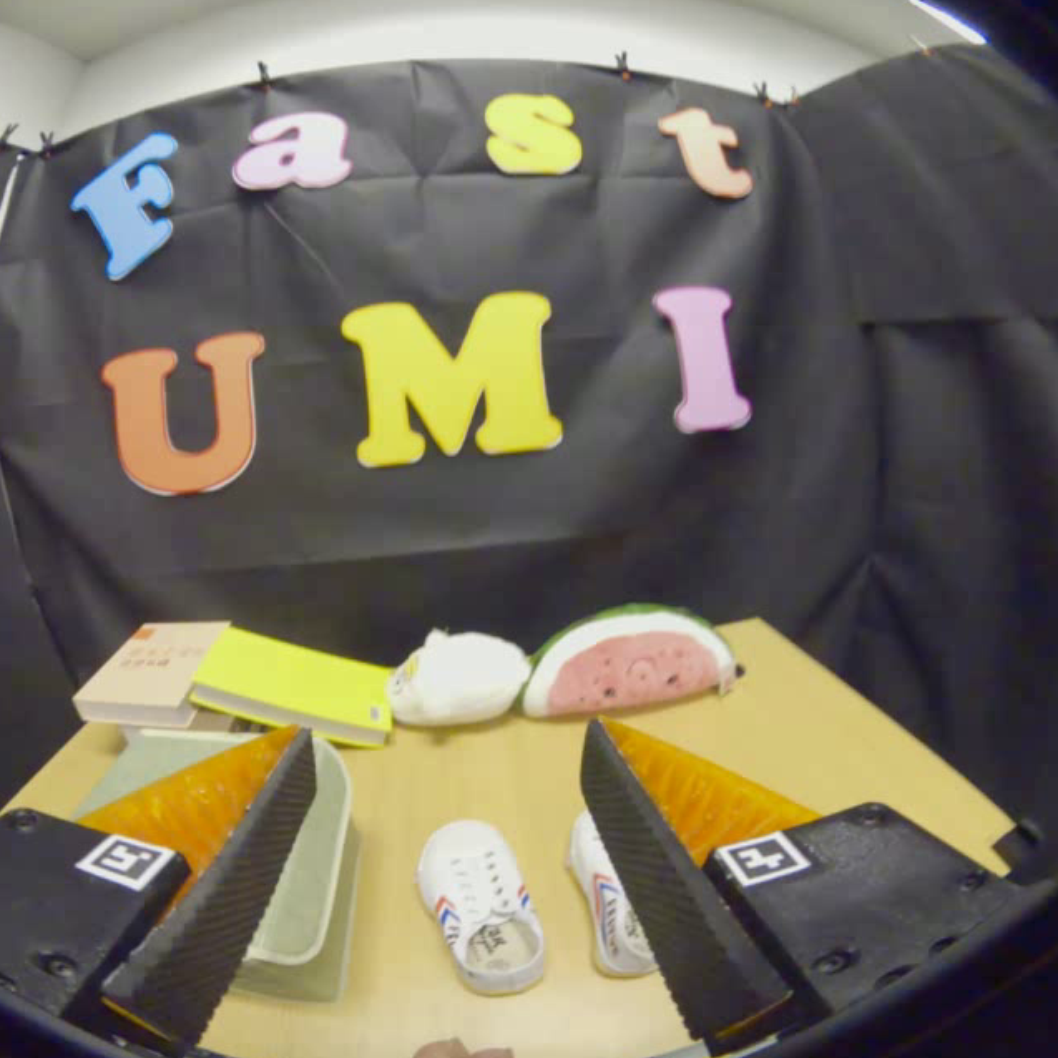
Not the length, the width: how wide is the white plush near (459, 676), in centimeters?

about 17.5 cm

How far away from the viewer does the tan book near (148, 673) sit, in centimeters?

about 56.5 cm

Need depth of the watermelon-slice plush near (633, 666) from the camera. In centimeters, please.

about 61.3 cm

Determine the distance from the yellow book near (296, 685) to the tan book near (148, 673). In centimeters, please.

about 19.5 cm

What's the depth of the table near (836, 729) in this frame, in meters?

about 0.469 m

